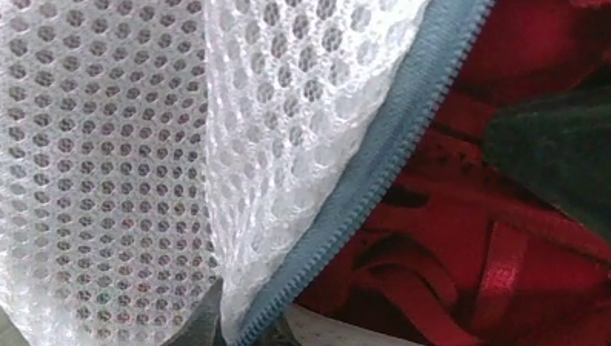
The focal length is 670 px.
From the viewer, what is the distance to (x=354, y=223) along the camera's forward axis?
0.091 meters

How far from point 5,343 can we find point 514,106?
5.24 inches

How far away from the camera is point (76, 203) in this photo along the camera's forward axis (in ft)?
0.416

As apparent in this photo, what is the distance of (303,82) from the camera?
87 millimetres

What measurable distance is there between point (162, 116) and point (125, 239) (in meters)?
0.028

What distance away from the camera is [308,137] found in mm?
87

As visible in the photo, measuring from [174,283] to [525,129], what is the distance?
0.248ft

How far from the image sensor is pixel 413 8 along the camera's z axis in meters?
0.080

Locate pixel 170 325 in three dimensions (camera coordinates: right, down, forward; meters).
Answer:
(-0.029, 0.033, 0.139)

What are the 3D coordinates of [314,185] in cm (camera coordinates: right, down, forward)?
(0.1, 0.2, 8.8)

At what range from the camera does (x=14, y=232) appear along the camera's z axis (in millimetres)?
125

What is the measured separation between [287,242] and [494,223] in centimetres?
6.9

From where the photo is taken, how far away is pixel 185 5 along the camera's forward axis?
0.372ft

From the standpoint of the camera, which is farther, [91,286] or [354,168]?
[91,286]

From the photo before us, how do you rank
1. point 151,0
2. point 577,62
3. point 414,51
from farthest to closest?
point 577,62 → point 151,0 → point 414,51

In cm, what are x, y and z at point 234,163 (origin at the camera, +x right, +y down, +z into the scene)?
(-1.1, -0.1, 10.2)

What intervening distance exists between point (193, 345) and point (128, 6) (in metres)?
0.056

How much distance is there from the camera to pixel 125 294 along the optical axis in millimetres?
137

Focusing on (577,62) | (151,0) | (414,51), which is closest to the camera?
(414,51)

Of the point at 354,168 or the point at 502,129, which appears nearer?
the point at 354,168

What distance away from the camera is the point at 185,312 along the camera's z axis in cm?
13.9
